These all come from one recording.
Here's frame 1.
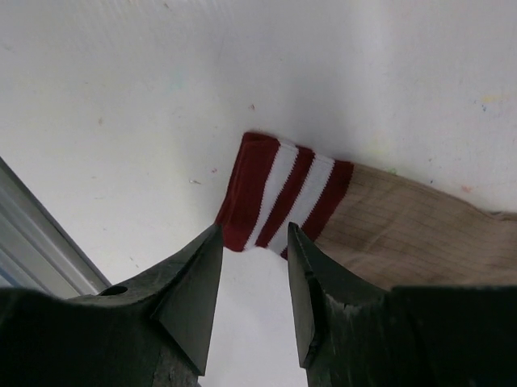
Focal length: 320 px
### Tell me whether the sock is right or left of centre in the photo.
right

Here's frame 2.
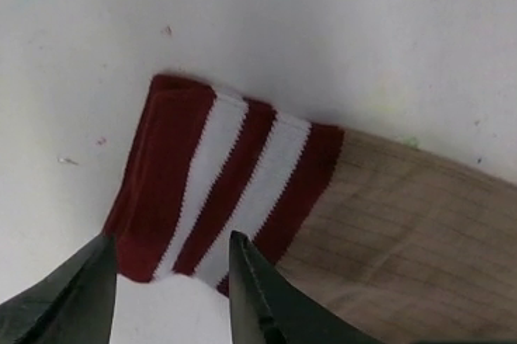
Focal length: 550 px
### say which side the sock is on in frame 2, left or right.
right

